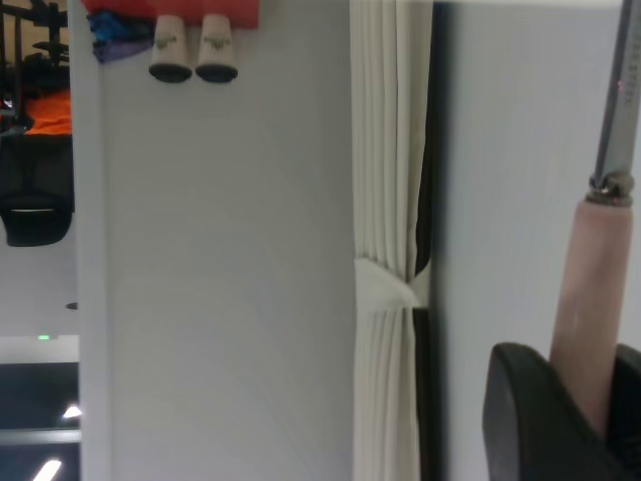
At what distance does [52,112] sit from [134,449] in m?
2.479

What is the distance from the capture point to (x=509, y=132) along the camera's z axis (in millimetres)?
899

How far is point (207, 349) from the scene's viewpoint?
65.61 inches

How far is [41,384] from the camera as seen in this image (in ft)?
15.449

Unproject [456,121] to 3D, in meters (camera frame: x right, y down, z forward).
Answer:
(0.260, -0.229, 1.191)

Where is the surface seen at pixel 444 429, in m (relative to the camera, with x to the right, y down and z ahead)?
(0.275, 0.423, 1.384)

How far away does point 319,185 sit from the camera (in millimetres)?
1671

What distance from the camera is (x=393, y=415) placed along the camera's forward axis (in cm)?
136.8

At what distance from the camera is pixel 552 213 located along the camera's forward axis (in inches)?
30.04

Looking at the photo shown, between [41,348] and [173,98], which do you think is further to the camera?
[41,348]

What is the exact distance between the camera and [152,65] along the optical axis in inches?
58.82

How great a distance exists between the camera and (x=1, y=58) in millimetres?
3367

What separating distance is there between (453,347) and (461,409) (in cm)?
12.0

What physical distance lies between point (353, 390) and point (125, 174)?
2.633 ft

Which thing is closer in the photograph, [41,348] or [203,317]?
[203,317]

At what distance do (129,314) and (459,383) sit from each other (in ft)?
2.878

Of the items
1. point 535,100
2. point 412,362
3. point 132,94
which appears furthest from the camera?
point 132,94

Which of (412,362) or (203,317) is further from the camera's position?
(203,317)

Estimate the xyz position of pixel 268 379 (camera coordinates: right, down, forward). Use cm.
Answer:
(-14.2, 38.2, 170.3)

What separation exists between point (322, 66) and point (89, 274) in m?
0.809

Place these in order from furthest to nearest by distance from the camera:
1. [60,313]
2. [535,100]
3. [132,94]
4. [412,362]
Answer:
1. [60,313]
2. [132,94]
3. [412,362]
4. [535,100]

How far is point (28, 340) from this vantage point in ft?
15.334

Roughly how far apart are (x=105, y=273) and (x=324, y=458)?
78.7cm
